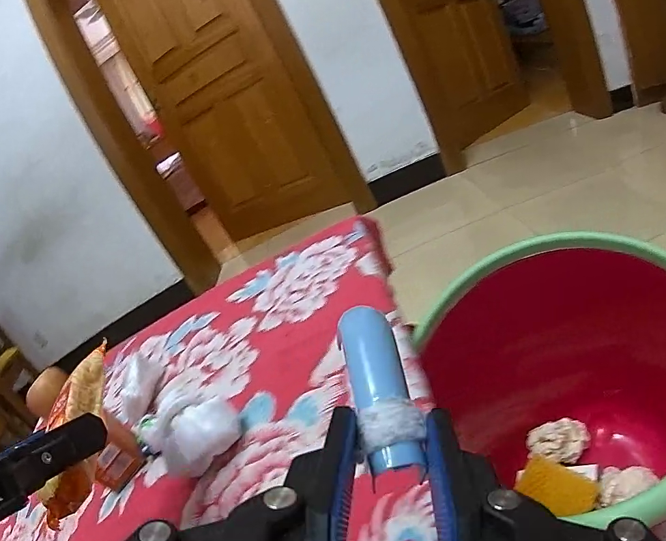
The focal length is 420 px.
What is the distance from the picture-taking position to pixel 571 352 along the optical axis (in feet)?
1.130

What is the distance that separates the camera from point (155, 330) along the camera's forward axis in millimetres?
507

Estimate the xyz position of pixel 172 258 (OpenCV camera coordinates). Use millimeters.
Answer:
(-791, -73, 1957)

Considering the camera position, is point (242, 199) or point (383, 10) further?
point (242, 199)

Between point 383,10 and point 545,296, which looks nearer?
point 545,296

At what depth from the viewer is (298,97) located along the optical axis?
1838mm

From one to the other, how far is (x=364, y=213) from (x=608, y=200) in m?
1.071

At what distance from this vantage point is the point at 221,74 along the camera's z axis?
185.5 cm

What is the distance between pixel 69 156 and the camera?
5.419ft

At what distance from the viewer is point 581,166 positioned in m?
1.435

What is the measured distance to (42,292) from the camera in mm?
1965

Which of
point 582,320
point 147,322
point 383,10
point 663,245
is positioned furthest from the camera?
point 147,322

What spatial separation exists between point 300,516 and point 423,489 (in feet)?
0.426

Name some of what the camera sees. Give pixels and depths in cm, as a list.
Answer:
- white crumpled cloth [200,431]: 24.8 cm
- yellow scrap [555,486]: 31.3 cm
- light blue tube [377,387]: 12.2 cm

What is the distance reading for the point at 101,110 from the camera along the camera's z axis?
1601 millimetres

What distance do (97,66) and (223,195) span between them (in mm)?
1033

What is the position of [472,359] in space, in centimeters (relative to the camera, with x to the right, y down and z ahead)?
(12.2, 7.8, 34.9)

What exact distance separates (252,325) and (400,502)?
9.71 inches
